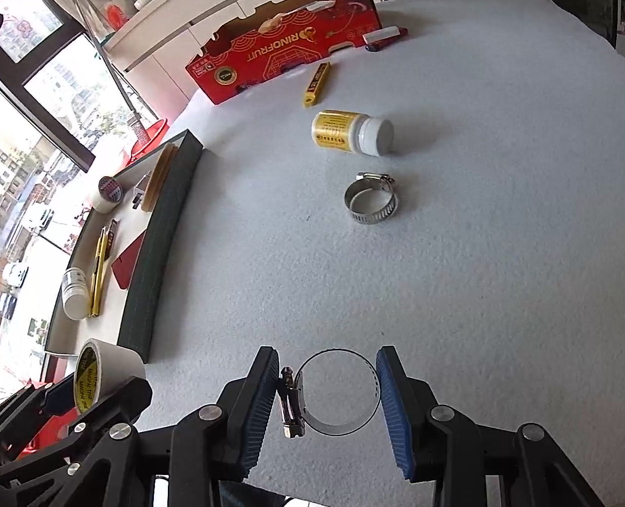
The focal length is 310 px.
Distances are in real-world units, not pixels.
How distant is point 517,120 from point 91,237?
1.785 ft

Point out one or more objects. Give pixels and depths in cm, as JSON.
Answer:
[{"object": "thin metal hose clamp", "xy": [292, 401], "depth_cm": 10.5}]

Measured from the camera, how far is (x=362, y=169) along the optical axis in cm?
23.7

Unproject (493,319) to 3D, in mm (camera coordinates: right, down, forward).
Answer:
(98, 35, 144)

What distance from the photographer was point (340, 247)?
209 mm

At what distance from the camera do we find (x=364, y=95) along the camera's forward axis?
0.962 ft

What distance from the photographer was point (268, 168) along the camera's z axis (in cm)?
29.0

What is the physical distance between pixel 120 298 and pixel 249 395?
0.924 ft

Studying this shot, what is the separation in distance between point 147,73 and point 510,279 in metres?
1.83

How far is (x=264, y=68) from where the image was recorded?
0.40 metres

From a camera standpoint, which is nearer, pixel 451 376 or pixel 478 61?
pixel 451 376

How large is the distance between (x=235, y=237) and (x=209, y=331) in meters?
0.08

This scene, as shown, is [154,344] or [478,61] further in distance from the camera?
[478,61]

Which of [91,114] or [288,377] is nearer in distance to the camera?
[288,377]

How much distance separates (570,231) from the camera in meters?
0.14

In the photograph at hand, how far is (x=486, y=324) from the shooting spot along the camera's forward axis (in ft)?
0.47

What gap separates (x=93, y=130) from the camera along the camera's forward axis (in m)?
1.38

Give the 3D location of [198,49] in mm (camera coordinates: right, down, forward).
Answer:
(-550, -976, 1159)
